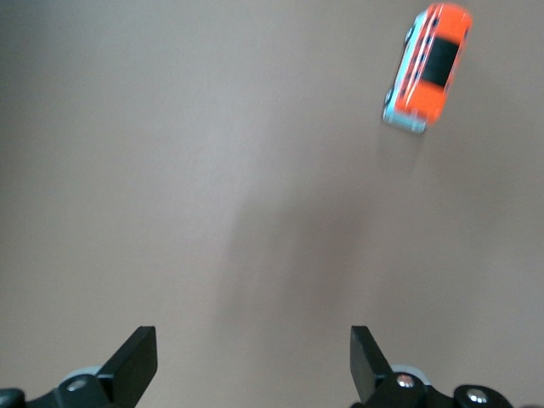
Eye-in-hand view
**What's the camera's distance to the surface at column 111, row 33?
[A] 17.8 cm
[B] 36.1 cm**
[B] 36.1 cm

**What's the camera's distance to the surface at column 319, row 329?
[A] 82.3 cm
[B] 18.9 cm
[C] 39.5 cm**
[C] 39.5 cm

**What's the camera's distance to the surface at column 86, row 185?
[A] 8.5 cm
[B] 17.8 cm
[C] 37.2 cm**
[C] 37.2 cm

